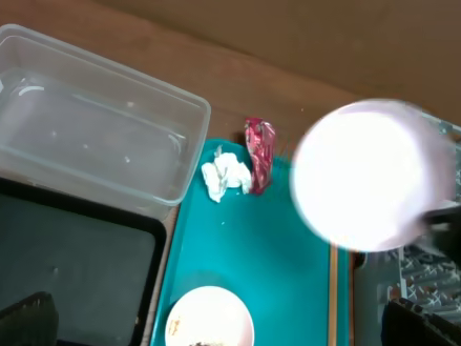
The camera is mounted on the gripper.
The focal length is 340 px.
- Still short of the bowl @ x=210, y=321 after the jaws advance 60 cm straight ahead?
A) No
B) Yes
- A)
- Quick one: in the hand's frame, is the bowl @ x=210, y=321 up or down from the tool line, and how far?
A) 30.5 cm up
B) 30.5 cm down
- B)
- Relative to the gripper, how far over to the left or right is the bowl @ x=210, y=321 (centimetres)?
- 1.6 cm to the left
